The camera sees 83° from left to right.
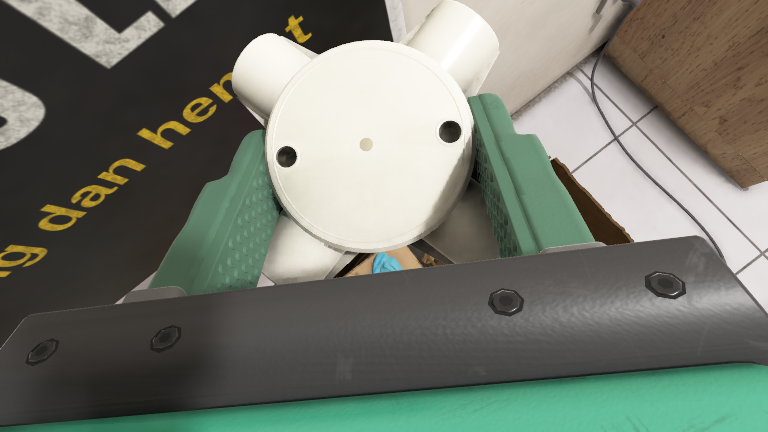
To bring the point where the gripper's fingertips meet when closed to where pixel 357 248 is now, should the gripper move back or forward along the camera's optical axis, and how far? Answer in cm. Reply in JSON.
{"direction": "back", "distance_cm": 2.0}

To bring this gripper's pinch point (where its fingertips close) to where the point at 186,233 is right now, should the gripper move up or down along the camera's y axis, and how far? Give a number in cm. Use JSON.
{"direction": "down", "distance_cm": 3.1}

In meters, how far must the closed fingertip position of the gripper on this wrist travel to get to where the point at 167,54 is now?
0.210

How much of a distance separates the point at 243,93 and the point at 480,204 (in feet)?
0.280

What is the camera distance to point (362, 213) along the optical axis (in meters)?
0.130

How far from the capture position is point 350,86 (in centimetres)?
13.1

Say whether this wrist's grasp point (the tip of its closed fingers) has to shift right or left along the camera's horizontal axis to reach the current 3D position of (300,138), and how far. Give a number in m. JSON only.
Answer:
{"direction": "left", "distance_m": 0.022}

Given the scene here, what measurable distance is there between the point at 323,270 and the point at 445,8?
0.090m

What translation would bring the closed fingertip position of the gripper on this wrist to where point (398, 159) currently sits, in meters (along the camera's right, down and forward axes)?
(0.008, 0.010, -0.022)

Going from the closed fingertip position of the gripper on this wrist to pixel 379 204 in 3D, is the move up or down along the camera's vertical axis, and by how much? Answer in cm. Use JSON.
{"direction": "down", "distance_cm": 2.3}

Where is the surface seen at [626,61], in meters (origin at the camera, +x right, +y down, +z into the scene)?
(0.585, -0.372, 1.047)

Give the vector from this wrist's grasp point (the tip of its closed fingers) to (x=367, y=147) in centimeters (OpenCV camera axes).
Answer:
(-0.1, 0.6, -2.1)

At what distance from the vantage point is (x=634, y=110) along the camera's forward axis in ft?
3.490

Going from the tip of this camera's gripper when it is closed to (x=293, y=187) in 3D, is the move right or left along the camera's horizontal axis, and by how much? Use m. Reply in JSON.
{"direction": "left", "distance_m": 0.024}

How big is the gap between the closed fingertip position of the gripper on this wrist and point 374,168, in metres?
0.024

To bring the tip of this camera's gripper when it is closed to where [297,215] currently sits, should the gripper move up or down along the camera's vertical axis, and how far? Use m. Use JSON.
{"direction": "down", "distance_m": 0.027}

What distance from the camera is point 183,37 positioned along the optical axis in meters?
0.283

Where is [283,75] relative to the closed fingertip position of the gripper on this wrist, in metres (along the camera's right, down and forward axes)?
(-0.028, -0.017, -0.014)

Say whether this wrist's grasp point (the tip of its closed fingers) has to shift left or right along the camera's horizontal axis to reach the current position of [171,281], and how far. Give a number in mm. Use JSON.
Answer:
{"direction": "left", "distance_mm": 42}
